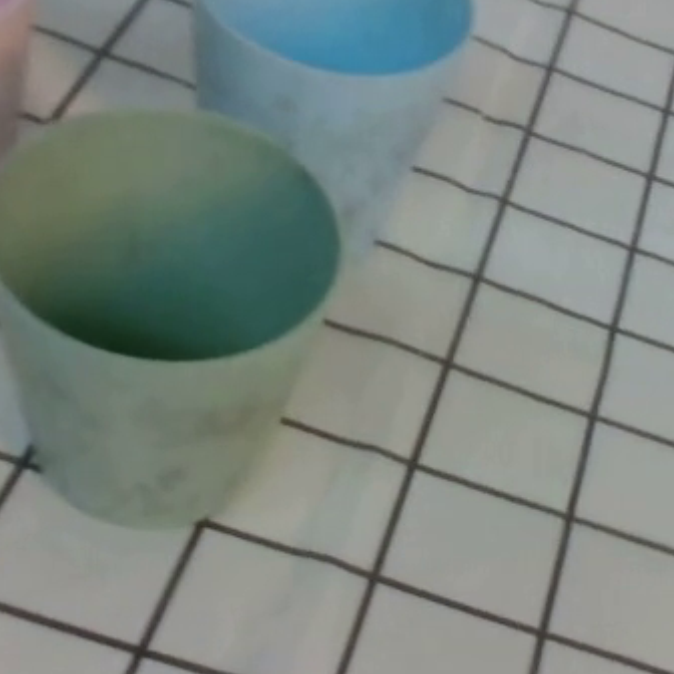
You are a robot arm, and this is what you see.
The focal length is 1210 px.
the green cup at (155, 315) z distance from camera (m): 0.324
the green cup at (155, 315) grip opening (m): 0.074
